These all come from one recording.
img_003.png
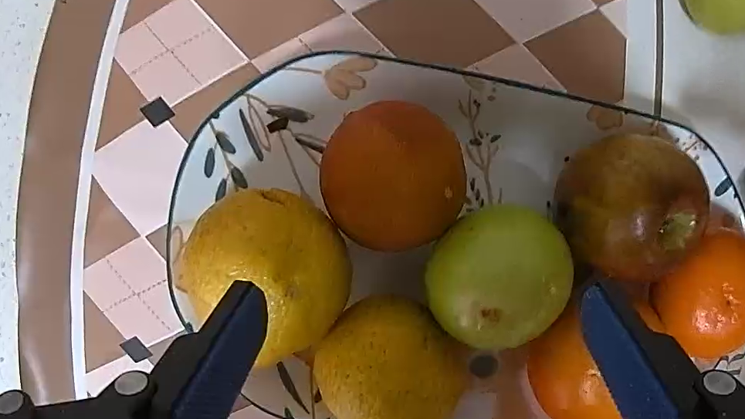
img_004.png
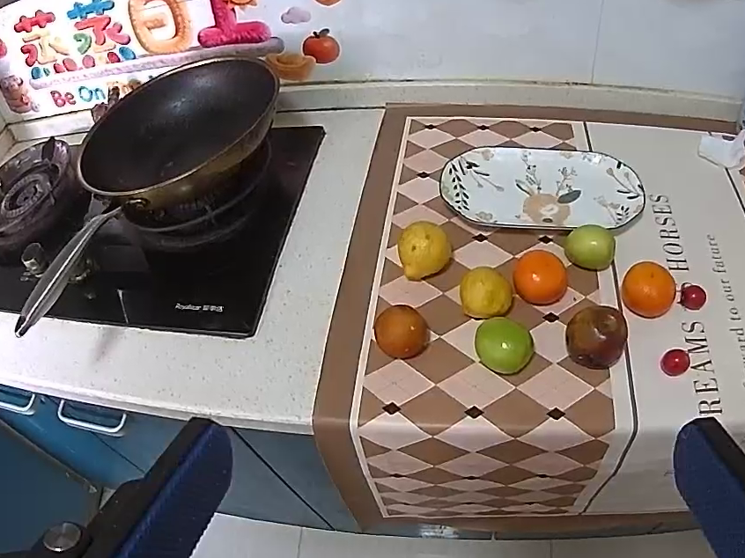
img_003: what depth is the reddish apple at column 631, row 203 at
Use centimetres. 15.9
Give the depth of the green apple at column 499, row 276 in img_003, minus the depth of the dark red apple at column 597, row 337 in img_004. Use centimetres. -37.8
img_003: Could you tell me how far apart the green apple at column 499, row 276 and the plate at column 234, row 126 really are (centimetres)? 11.8
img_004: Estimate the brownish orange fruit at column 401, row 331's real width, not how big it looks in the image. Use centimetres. 5.6
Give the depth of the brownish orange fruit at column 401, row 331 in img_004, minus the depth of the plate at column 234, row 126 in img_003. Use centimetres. 36.2
